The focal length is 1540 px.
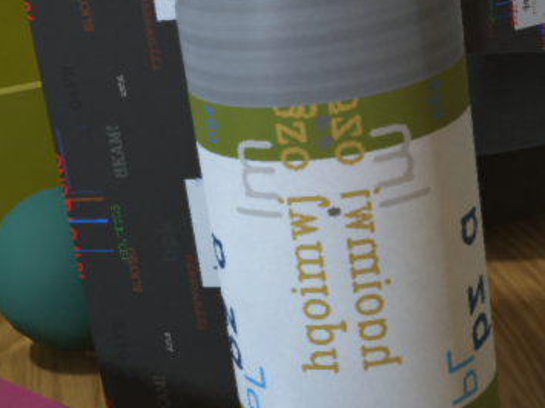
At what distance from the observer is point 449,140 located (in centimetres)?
33.7

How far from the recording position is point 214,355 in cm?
41.8

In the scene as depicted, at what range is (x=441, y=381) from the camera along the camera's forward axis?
349 mm

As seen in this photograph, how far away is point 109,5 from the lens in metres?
0.390

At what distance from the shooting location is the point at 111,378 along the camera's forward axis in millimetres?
432

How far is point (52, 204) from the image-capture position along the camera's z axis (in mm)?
475

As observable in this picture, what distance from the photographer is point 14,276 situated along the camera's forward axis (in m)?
0.470
